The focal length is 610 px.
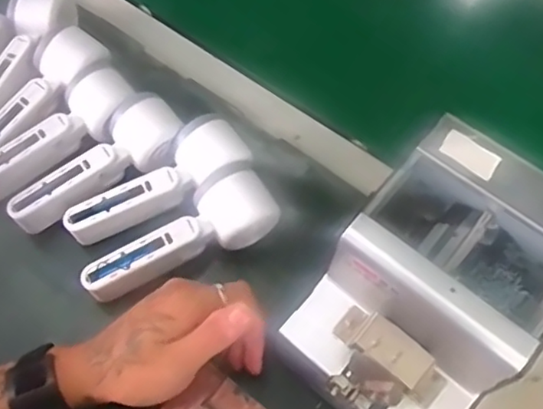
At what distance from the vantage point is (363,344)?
0.396 meters

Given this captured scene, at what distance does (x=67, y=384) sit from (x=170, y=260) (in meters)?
0.122

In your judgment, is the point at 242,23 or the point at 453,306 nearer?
the point at 453,306

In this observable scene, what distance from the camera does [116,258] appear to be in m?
0.476

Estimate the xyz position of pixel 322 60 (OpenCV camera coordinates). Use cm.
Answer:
(9.0, -26.1, 110.0)

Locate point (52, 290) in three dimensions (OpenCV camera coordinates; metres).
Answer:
(-0.184, 0.072, 0.499)

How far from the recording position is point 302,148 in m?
0.572

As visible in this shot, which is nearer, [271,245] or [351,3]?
[271,245]

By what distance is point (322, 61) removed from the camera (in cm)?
110.1

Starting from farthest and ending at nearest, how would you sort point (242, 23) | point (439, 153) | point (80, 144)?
point (242, 23) → point (80, 144) → point (439, 153)

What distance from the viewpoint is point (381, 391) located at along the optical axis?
1.305 feet

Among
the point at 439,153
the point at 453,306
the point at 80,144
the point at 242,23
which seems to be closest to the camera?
the point at 453,306

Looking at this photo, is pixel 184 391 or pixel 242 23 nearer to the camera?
pixel 184 391

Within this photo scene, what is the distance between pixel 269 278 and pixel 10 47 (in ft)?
1.038

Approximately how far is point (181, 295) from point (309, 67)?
29.35 inches

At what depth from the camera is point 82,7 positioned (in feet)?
1.912

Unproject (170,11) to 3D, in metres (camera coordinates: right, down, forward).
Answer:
(-0.159, -0.304, 0.929)

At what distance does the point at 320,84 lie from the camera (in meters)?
1.121

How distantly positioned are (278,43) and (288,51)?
28 mm

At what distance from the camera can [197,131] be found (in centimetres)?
50.7

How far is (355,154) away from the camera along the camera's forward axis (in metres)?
0.558

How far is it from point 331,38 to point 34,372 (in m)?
0.832

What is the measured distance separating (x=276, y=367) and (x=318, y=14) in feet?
2.421
